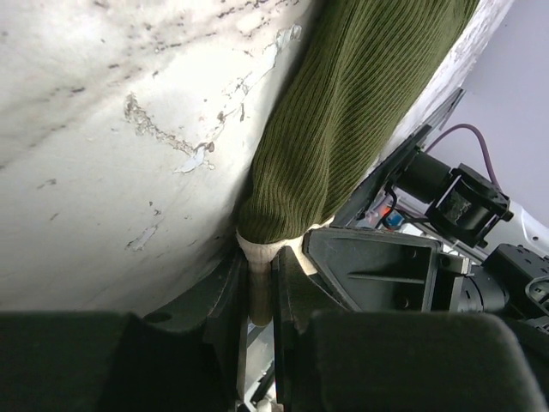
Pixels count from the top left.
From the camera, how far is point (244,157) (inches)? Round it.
That's 4 in.
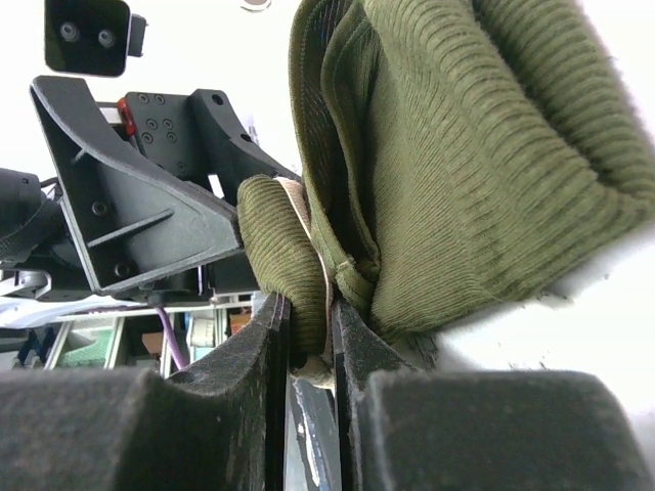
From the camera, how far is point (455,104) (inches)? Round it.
That's 3 in.
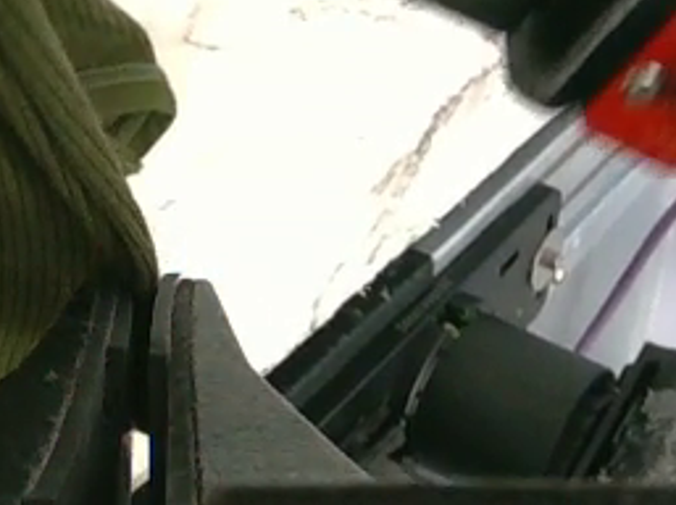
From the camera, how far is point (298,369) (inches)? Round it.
That's 13 in.
